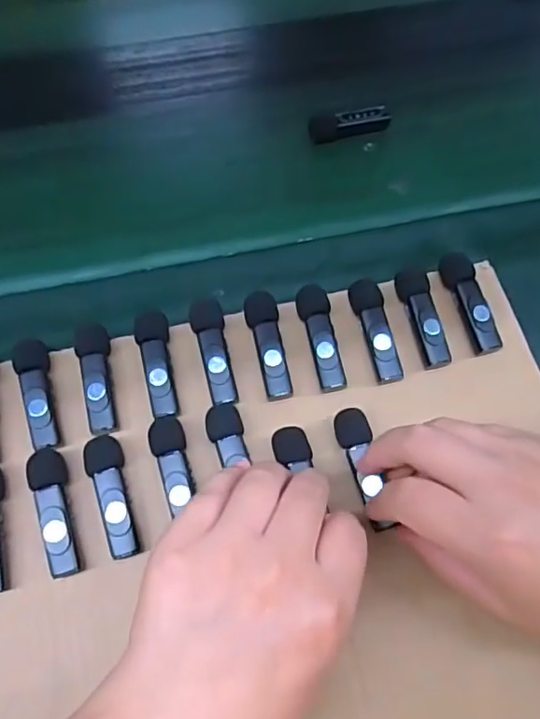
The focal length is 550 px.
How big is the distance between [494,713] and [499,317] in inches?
8.40

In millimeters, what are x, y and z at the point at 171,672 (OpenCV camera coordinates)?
(-35, 112, 196)

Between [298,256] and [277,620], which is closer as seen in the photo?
[277,620]

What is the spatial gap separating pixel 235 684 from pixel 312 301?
20.7cm

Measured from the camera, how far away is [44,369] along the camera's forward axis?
12.37 inches

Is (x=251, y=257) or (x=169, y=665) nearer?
(x=169, y=665)

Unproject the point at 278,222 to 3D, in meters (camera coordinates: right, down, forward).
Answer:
(0.007, -0.104, 0.417)

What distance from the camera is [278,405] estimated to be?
314mm

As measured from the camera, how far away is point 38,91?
2.316 feet

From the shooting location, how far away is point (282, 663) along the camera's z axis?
0.194m

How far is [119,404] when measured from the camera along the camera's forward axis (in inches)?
12.46

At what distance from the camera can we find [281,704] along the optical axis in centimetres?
19.4

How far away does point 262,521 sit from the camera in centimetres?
22.0

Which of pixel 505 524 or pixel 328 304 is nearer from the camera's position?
pixel 505 524

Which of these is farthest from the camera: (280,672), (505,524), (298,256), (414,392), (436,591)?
(298,256)

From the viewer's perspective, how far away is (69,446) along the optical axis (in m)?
0.306

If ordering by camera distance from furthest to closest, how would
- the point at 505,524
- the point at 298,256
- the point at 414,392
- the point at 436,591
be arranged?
the point at 298,256
the point at 414,392
the point at 436,591
the point at 505,524

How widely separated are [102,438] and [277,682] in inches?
6.24

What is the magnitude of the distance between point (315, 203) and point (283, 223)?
32mm

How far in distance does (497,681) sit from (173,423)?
21.1 cm

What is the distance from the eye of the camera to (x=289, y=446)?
299 millimetres

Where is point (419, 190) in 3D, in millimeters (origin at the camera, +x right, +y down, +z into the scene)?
(112, -126, 411)

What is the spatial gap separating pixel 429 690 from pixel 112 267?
32.9 cm
